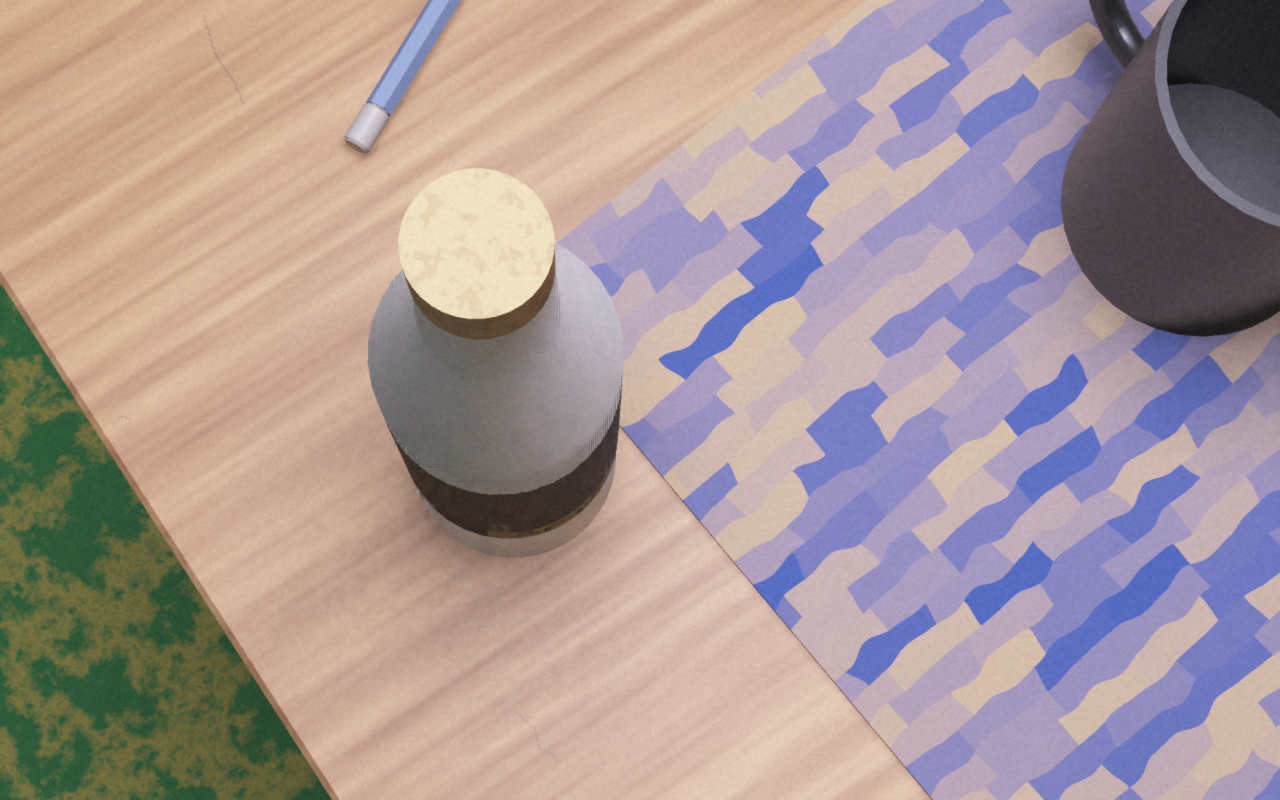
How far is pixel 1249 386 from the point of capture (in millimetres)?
651

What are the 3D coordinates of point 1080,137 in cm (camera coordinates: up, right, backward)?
(7.9, 13.3, -65.4)

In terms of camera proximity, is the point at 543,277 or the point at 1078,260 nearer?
the point at 543,277

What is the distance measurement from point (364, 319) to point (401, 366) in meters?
0.170

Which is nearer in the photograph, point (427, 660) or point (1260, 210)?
point (1260, 210)

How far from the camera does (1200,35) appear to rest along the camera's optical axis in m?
0.624

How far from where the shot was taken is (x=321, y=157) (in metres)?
0.661

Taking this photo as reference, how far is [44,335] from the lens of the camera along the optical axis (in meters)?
0.648

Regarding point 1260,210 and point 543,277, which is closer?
point 543,277

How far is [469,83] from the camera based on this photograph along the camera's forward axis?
0.667 meters

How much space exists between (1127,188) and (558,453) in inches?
7.51

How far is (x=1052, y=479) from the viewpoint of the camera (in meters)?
0.644

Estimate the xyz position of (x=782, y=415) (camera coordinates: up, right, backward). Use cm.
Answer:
(-0.5, 4.2, -64.6)

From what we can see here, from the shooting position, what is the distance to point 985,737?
2.061 feet

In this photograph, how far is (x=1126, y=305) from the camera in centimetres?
64.9

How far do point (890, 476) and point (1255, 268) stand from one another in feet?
0.408

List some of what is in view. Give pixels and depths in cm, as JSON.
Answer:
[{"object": "bottle", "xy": [498, 367], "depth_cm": 45.5}]
